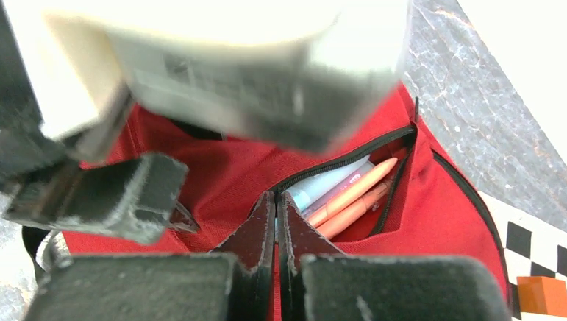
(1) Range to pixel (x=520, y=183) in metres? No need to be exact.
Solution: 0.43 m
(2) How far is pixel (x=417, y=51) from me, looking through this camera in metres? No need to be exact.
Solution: 0.46 m
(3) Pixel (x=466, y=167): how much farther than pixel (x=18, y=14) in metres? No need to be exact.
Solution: 0.34 m
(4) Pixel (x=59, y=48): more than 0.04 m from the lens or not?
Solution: Yep
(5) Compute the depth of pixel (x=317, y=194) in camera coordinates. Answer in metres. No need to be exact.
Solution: 0.23 m
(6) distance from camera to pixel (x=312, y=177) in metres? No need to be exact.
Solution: 0.23 m
